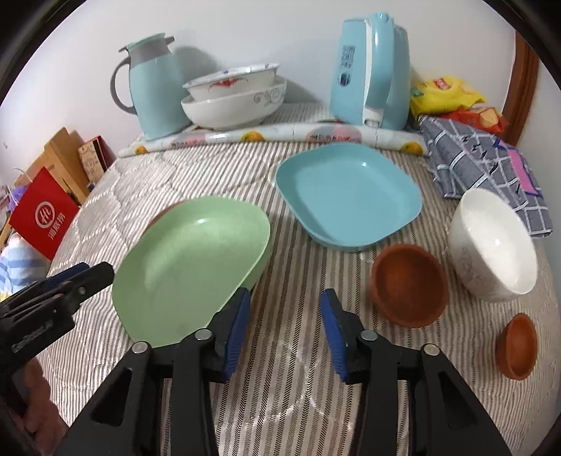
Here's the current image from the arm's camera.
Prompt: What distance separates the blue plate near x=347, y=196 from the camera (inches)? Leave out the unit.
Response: 9.2

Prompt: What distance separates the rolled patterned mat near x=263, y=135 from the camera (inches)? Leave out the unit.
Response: 11.7

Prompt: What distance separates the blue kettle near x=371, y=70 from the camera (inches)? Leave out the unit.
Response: 7.5

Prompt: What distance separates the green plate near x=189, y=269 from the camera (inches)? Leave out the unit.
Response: 7.4

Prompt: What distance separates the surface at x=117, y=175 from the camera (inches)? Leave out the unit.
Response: 12.9

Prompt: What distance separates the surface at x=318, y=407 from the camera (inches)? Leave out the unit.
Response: 4.9

